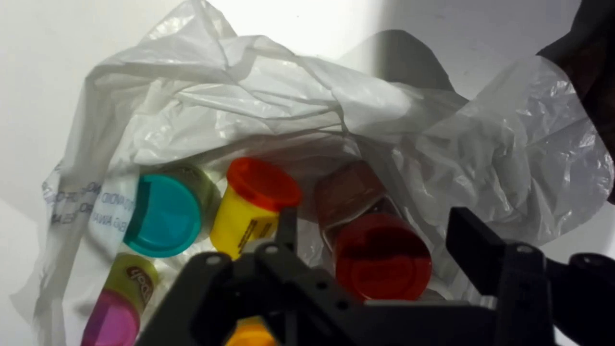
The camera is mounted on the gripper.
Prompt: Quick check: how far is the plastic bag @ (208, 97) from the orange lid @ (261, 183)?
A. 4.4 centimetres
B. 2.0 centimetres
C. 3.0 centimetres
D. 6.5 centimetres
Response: D

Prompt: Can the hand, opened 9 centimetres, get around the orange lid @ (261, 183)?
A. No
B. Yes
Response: B

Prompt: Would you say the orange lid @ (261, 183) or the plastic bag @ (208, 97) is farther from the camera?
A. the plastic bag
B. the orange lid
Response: B

